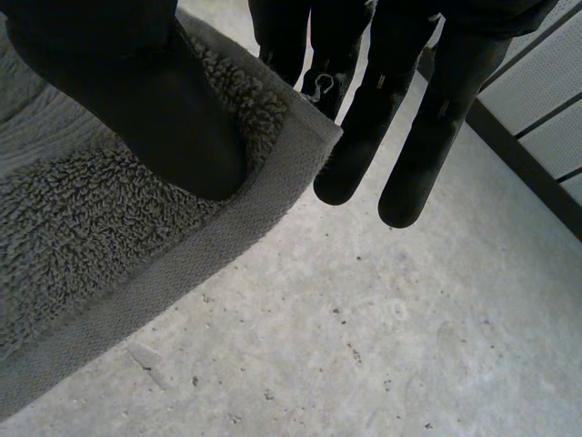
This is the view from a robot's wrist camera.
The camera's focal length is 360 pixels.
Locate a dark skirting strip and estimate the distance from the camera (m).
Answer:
column 518, row 162, 1.67 meters
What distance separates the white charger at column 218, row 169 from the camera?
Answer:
I don't see any white charger in this image.
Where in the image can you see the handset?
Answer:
I don't see the handset anywhere in the frame.
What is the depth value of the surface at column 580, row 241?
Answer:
The surface at column 580, row 241 is at a depth of 1.79 meters.
